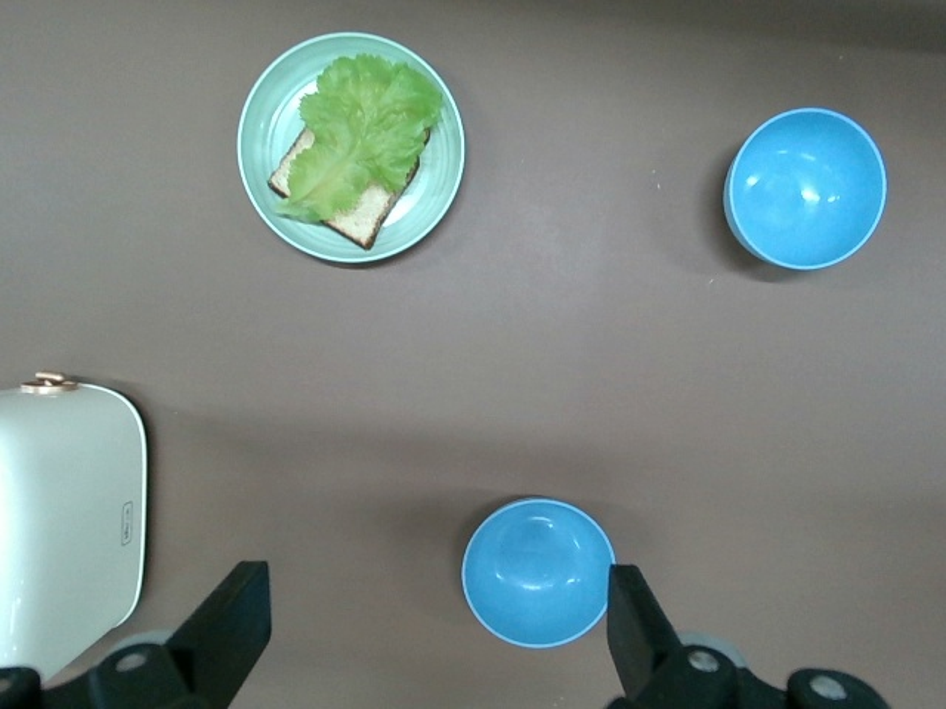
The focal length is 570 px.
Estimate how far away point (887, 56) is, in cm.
51.3
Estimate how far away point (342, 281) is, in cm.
52.6
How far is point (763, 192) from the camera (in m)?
0.516
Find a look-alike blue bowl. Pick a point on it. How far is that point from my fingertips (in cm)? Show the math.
Where the fingertips would meet: at (441, 577), depth: about 16.4 cm
Look-alike blue bowl: at (806, 189), depth: about 51.3 cm
Forward = object depth - fingertip depth = 51.3 - 16.4 = 34.9 cm
Right of the fingertips: about 30.7 cm
Down from the fingertips: about -21.7 cm
Total distance = sqrt(forward^2 + right^2 + down^2) = sqrt(34.9^2 + 30.7^2 + (-21.7)^2) = 51.3 cm
